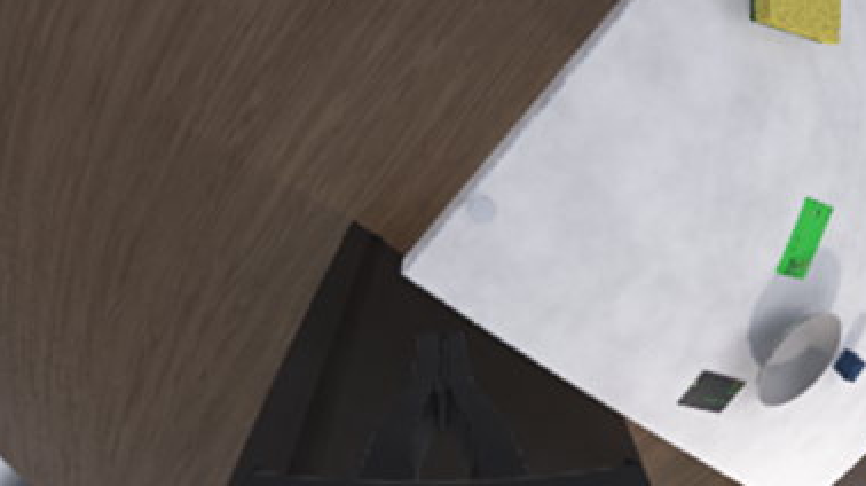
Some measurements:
**Q: in the gripper's frame, how should the end effector translate to align with the card at (711, 393)? Round it.**
right 13 inches / down 9 inches

**Operator question: is the card at (805, 239) on the right of the gripper? Return a boolean.**
true

**Find the left/right offset of the point at (589, 122) relative to the tips of the gripper. Round it.**
right 4 inches

**Going 20 inches along the direction the fingers point: short of the card at (711, 393) still? Return a boolean.**
false

